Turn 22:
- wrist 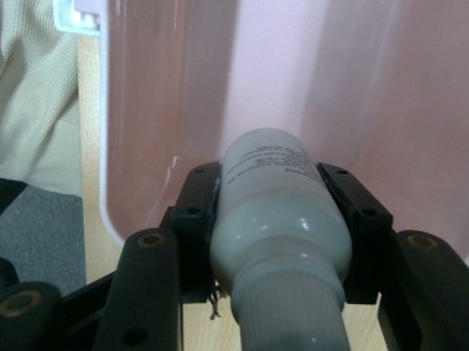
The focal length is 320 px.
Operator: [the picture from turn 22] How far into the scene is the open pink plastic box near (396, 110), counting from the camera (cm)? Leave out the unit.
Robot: 22.0
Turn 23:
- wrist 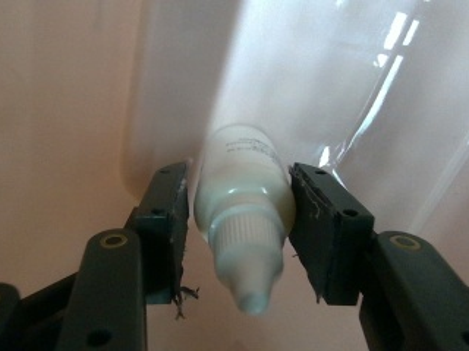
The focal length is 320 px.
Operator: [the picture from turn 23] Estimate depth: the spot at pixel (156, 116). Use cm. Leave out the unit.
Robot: 13.3
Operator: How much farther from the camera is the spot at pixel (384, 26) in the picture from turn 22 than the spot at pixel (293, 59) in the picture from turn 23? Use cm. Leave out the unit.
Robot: 8.9
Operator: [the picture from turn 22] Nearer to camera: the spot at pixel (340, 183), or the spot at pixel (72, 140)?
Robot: spot at pixel (340, 183)
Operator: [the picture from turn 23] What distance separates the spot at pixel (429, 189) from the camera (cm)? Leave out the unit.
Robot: 14.9
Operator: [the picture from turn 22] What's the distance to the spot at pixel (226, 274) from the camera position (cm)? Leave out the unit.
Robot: 7.1
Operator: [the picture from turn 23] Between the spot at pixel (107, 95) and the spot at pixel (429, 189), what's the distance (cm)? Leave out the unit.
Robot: 14.5
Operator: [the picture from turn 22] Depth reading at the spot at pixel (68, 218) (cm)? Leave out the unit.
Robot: 93.2
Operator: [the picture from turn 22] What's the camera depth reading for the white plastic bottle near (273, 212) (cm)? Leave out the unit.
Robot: 6.9
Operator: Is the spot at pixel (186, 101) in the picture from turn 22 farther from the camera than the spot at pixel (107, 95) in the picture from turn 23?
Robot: Yes.
